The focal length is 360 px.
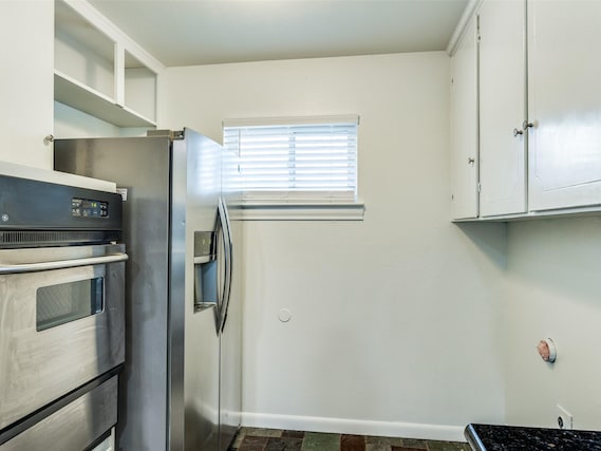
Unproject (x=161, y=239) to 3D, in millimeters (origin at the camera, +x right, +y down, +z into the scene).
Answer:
(-588, 58, 1532)

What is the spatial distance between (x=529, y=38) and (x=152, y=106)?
7.41ft

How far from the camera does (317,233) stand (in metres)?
2.40

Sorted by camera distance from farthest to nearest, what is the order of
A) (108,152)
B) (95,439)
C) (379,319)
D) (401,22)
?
(379,319), (401,22), (108,152), (95,439)

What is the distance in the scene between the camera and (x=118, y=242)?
151 cm

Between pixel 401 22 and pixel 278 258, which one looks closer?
pixel 401 22

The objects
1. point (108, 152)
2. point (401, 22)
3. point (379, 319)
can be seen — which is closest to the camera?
point (108, 152)

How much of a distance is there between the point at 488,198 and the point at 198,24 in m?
1.77

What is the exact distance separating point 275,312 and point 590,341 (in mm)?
1674

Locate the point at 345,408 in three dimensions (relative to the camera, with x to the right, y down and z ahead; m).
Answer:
(0.30, 1.20, 2.36)

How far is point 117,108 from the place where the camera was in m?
2.08

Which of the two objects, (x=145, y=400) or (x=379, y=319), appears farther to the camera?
(x=379, y=319)

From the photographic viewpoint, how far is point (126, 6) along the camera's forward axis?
6.07ft

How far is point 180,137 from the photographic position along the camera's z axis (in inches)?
61.0

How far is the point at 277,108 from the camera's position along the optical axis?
8.02 ft

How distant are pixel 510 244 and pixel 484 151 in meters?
0.77

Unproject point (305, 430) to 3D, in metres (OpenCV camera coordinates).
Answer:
(0.04, 1.35, 2.37)

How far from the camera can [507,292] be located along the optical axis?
2.16 meters

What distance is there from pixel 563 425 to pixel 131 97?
3.07m

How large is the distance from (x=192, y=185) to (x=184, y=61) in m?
1.31

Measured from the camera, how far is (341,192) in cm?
239

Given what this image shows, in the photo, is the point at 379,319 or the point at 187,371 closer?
the point at 187,371

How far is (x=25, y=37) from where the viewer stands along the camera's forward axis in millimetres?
1442
